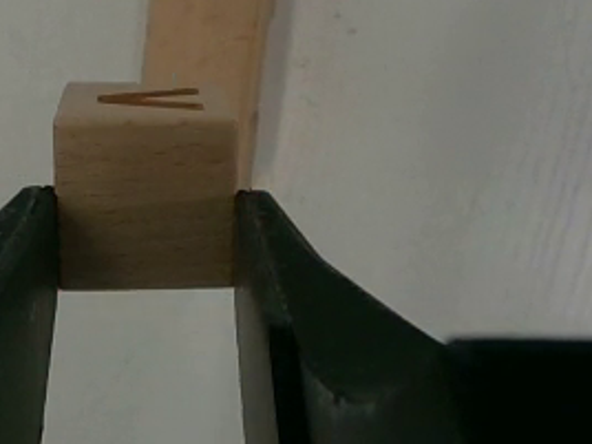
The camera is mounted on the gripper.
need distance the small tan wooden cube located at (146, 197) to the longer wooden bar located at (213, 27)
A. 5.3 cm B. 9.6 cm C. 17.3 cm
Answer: B.
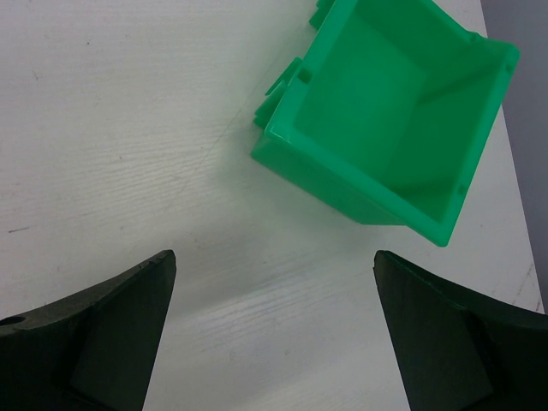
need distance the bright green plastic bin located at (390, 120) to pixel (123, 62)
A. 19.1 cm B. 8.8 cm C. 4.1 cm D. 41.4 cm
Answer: A.
